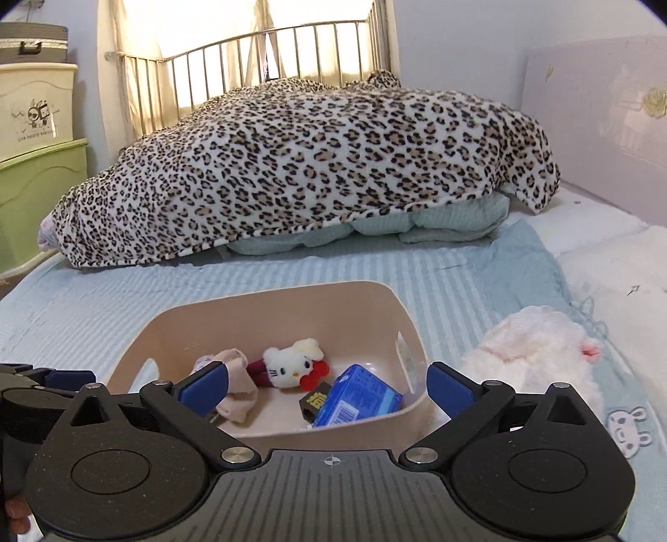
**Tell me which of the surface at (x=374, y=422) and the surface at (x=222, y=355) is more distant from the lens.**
Between the surface at (x=222, y=355) and the surface at (x=374, y=422), the one that lies farther from the camera is the surface at (x=222, y=355).

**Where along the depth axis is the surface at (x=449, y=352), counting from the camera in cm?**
The distance from the camera to the surface at (x=449, y=352) is 40.0 cm.

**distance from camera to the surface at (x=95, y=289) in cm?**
From the look of it, the surface at (x=95, y=289) is 65.5 cm from the camera.

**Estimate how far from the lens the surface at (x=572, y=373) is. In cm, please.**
From where the picture was taken, the surface at (x=572, y=373) is about 16.6 cm away.

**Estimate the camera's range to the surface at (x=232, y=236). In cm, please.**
Measured from the camera, the surface at (x=232, y=236) is 68.3 cm away.

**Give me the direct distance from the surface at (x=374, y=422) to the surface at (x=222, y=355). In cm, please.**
The surface at (x=374, y=422) and the surface at (x=222, y=355) sit about 20.7 cm from each other.

